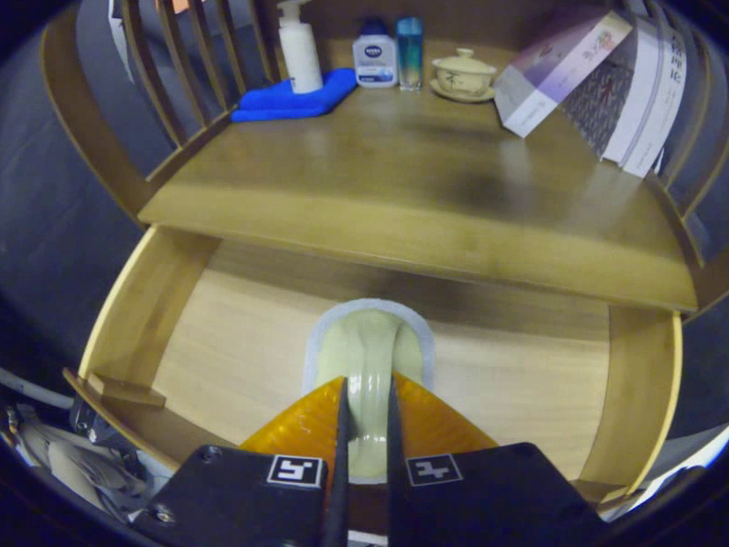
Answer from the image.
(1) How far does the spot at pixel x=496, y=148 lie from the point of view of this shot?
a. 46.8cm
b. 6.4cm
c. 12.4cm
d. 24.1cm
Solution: d
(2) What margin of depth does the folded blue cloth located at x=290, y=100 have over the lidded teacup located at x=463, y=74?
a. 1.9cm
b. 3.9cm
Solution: b
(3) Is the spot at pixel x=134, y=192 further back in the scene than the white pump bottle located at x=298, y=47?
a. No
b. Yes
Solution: a
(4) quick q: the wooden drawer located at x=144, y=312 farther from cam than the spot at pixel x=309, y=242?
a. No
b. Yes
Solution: b
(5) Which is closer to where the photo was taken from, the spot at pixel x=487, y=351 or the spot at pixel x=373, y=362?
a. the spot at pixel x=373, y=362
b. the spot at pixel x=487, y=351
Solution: a
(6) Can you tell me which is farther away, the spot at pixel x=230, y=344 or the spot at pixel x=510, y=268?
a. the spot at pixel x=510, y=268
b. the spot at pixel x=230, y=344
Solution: b
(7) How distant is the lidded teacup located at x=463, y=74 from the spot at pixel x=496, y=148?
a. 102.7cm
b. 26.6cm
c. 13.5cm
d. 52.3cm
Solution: c
